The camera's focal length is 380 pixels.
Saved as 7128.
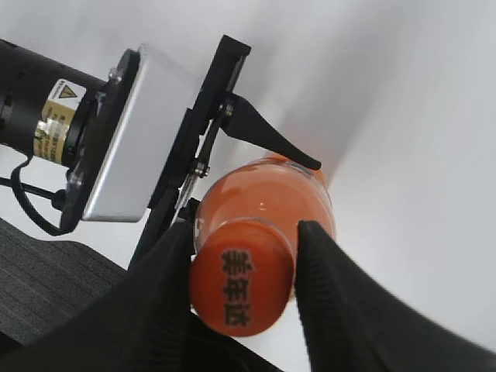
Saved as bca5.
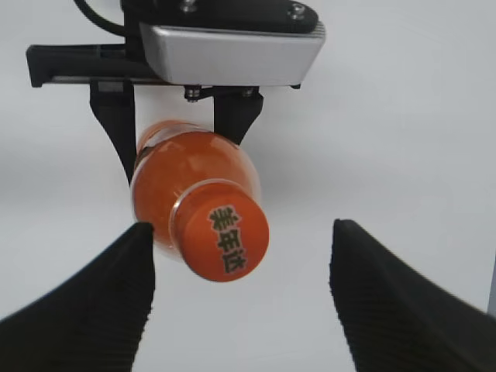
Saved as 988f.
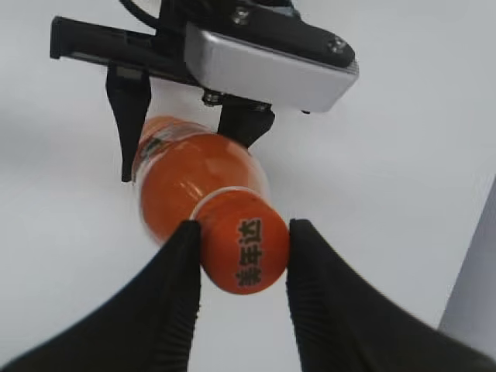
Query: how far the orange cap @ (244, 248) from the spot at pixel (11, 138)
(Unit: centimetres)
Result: 27 cm.
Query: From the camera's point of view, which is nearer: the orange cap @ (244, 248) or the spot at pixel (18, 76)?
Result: The orange cap @ (244, 248).
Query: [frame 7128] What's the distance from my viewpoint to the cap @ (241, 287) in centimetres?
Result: 10 cm.
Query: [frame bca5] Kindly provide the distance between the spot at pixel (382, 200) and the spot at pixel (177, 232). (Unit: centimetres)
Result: 33 cm.
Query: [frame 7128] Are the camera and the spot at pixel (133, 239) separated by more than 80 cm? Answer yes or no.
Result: No.
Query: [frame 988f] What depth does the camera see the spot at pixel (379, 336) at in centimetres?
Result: 6 cm.
